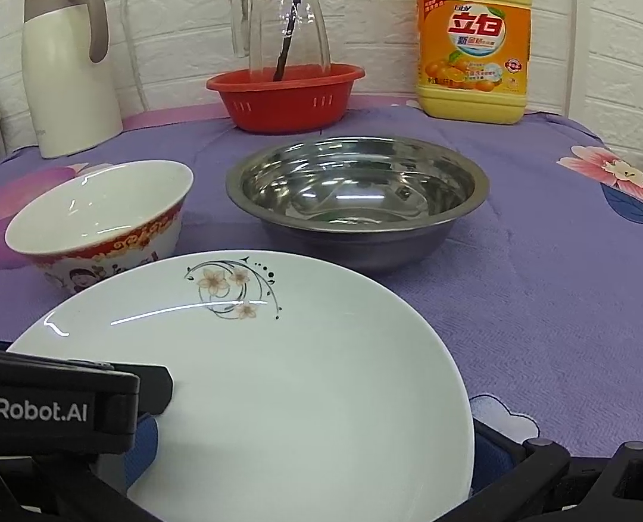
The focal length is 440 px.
So how far is pixel x=343, y=261 from pixel x=11, y=186?
A) 0.145 m
B) 0.291 m
Answer: B)
So how far is pixel x=603, y=284 from pixel x=358, y=5?
A) 0.235 m
B) 0.500 m
Answer: B)
So how far is pixel x=155, y=81 from pixel x=450, y=125?
A) 0.236 m
B) 0.429 m
C) 0.130 m
D) 0.781 m
Answer: B)
Camera-wise, pixel x=603, y=284 or pixel x=342, y=300, which is closer?
A) pixel x=342, y=300
B) pixel x=603, y=284
Answer: A)
